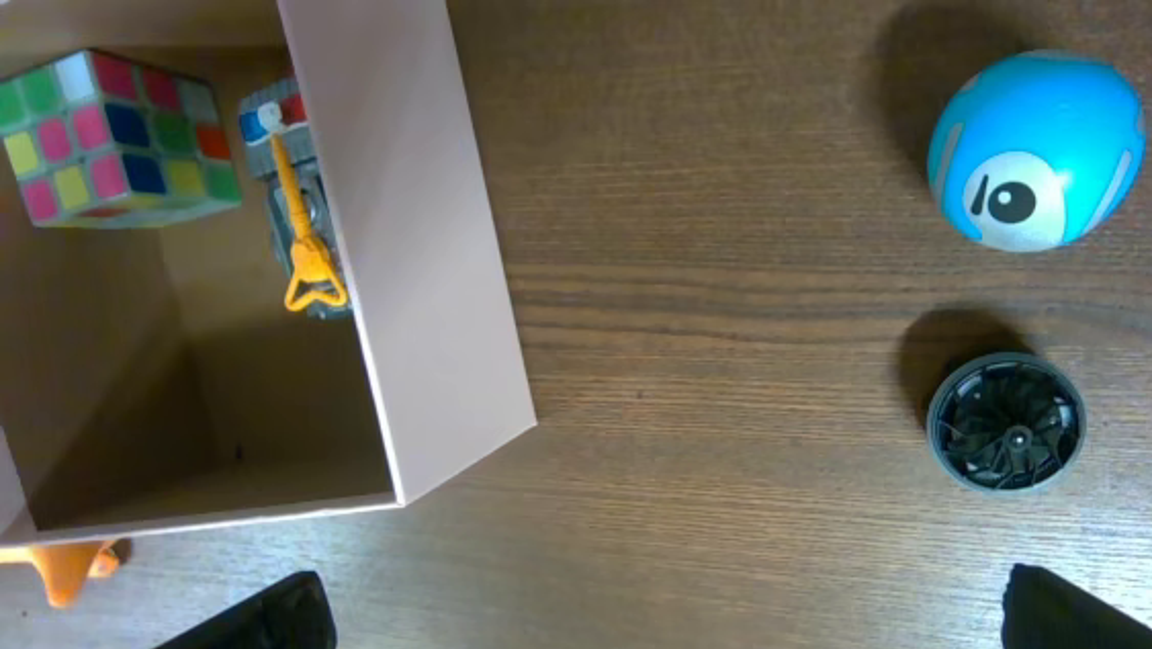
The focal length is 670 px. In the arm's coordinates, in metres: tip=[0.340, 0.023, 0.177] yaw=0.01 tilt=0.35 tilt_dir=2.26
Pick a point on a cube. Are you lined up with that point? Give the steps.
Cube: at (111, 123)
Where the gripper would land: (752, 380)
Gap right in the picture: about -0.249 m
Gap up in the picture: about 0.102 m
Picture right, in the arm's axes = (cos(yaw), sin(yaw)) = (cos(0.01), sin(0.01)) = (1.000, 0.010)
Picture up, in the arm's axes = (-sin(yaw), cos(yaw)) = (-0.010, 1.000)
Move = gap right * picture right + gap up * picture up = -0.249 * (1.000, 0.010) + 0.102 * (-0.010, 1.000) = (-0.250, 0.100) m
Target = tip + move = (0.340, 0.023) + (-0.250, 0.100) = (0.090, 0.123) m
Length of the move = sqrt((-0.250)^2 + 0.100^2) = 0.269 m
Lined up (within 0.02 m)? 0.269 >= 0.02, so no
